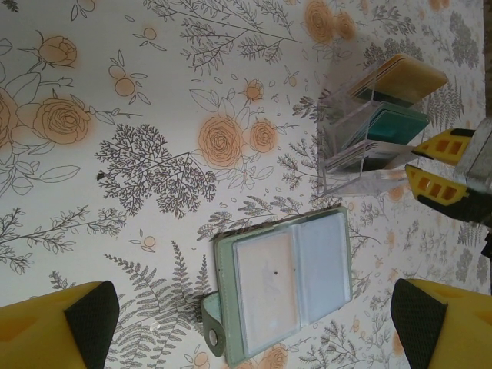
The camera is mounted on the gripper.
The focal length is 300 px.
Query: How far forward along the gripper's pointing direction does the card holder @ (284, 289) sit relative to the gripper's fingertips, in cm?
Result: Moving straight along its axis, the tool tip reaches the level of the card holder @ (284, 289) after 12.7 cm.
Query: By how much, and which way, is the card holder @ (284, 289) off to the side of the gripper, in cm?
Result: Relative to the jaws, the side-to-side position of the card holder @ (284, 289) is 2.9 cm right.
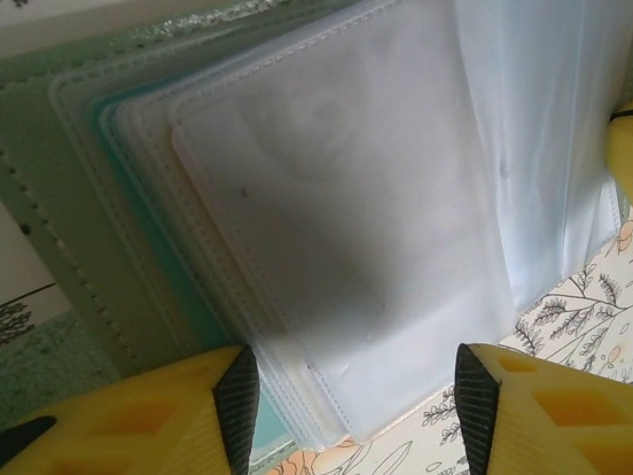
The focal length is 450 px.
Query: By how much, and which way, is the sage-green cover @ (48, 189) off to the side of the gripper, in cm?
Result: Relative to the jaws, the side-to-side position of the sage-green cover @ (48, 189) is 4.9 cm left.
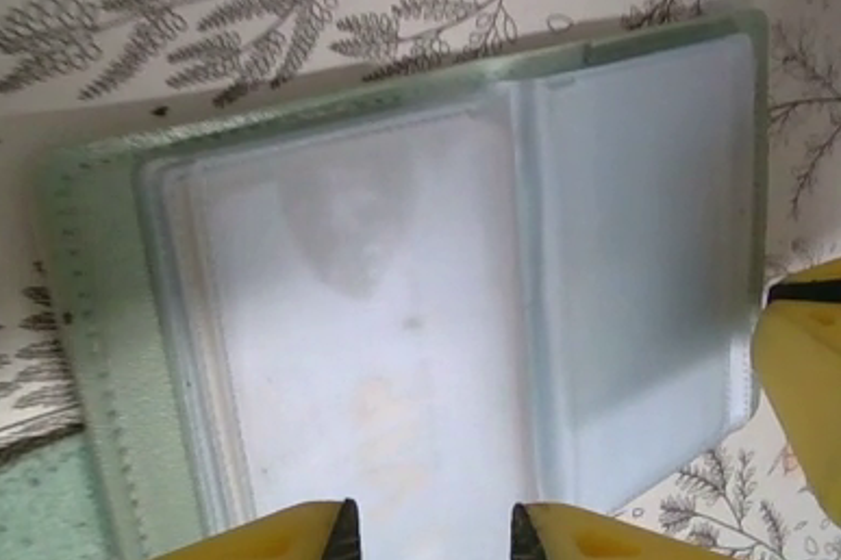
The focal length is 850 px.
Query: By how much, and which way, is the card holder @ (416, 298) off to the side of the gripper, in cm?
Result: Relative to the jaws, the side-to-side position of the card holder @ (416, 298) is 0.3 cm left.
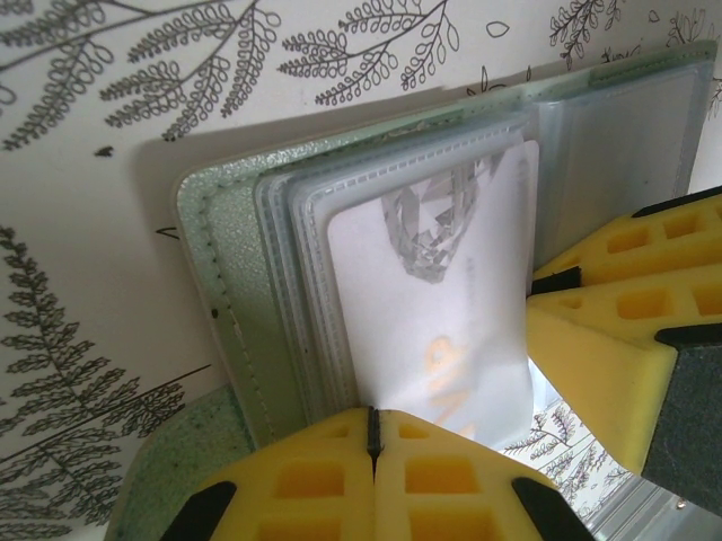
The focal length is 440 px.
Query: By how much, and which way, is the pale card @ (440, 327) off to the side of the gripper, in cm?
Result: Relative to the jaws, the side-to-side position of the pale card @ (440, 327) is 1.5 cm right.
